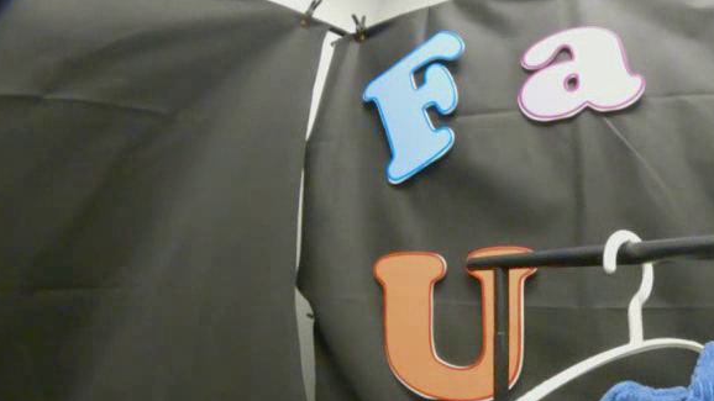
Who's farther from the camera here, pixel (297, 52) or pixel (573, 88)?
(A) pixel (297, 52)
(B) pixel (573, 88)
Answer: (A)
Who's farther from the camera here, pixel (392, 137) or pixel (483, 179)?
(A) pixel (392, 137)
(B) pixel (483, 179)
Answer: (A)
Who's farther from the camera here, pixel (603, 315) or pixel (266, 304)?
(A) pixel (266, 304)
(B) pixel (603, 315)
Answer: (A)
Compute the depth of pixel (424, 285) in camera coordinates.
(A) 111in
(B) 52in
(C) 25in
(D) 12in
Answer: (C)
